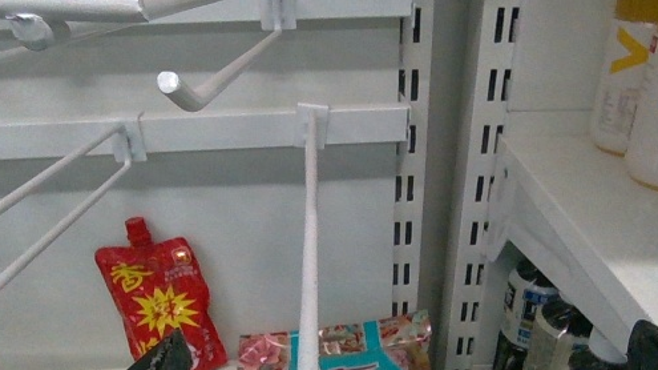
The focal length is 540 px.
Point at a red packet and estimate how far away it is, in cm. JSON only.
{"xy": [154, 280], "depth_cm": 50.4}
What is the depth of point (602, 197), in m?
0.370
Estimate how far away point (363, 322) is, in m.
0.566
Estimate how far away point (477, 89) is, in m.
0.466
